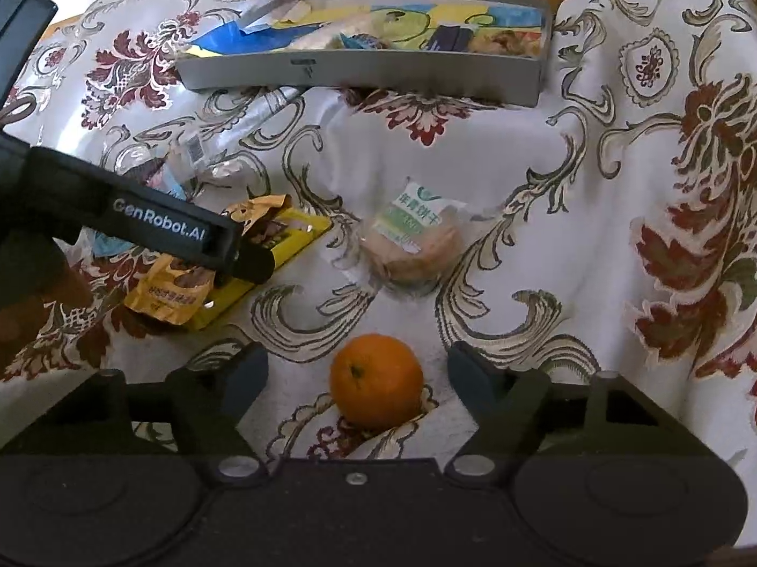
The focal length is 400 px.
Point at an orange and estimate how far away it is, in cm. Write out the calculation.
Location: (377, 389)
Endpoints: (334, 403), (419, 361)
Size in pixels = sqrt((419 - 334)^2 + (403 - 361)^2) = 95 px
Actual size ≈ 3.5 cm
Distance = focal length * actual size / size in pixels = 400 * 3.5 / 95 = 14.7 cm
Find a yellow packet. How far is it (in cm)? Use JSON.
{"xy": [181, 295], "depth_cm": 19.2}
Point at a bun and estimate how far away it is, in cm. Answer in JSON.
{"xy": [414, 241], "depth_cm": 18.9}
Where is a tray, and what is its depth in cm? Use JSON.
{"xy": [364, 70], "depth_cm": 28.2}
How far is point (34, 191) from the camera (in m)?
0.090
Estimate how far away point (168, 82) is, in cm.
37.1
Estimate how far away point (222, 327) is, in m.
0.188
